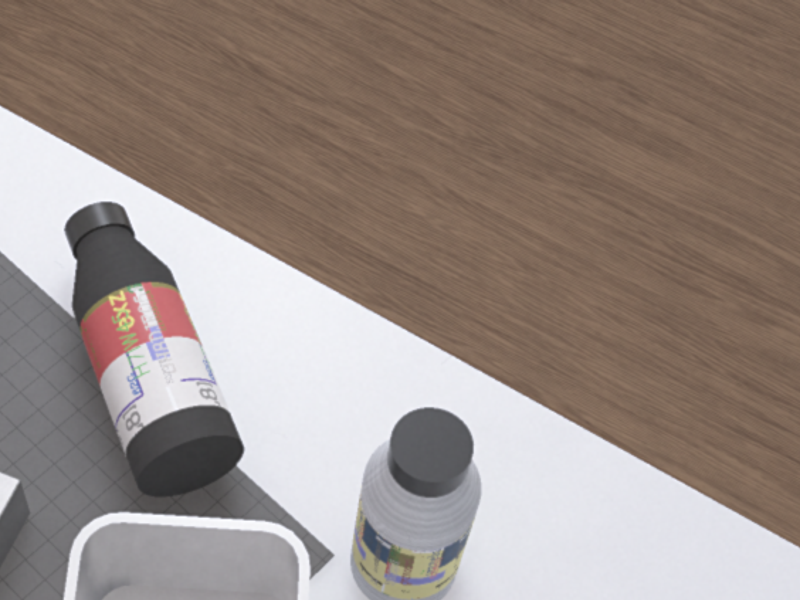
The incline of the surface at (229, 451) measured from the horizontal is 90°.
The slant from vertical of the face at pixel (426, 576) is 0°.
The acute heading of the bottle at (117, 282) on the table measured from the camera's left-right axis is 66°.
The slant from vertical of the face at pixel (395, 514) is 23°.
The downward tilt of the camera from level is 57°.
